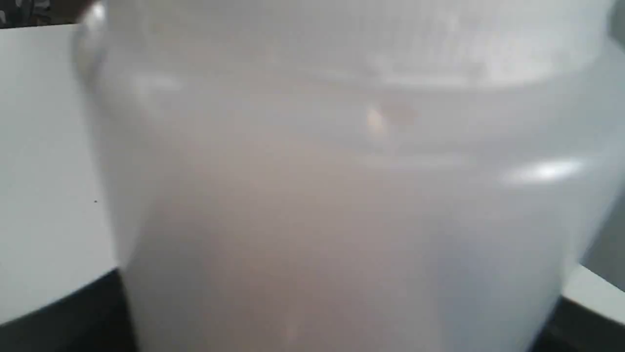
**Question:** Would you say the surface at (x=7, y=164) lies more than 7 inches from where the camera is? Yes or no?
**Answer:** yes

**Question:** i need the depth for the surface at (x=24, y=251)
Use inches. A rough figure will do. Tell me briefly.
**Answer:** Approximately 12 inches.

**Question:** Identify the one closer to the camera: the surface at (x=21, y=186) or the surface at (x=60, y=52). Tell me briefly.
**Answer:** The surface at (x=21, y=186).

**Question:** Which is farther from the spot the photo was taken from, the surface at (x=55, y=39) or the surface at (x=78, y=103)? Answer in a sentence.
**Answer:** That's the surface at (x=55, y=39).

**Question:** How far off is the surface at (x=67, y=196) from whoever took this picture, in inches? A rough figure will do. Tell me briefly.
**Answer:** Approximately 14 inches.

